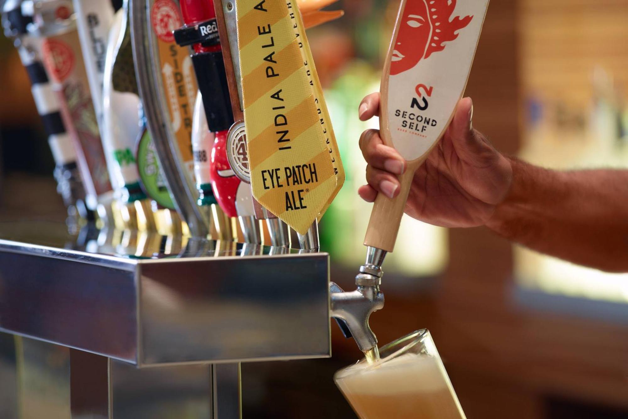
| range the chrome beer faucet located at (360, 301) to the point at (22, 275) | 30.8 cm |
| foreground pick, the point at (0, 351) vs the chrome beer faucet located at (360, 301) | The chrome beer faucet located at (360, 301) |
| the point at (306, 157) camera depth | 83.5 cm |
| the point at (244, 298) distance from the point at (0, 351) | 47.2 cm |
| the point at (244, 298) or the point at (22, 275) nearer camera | The point at (244, 298) |
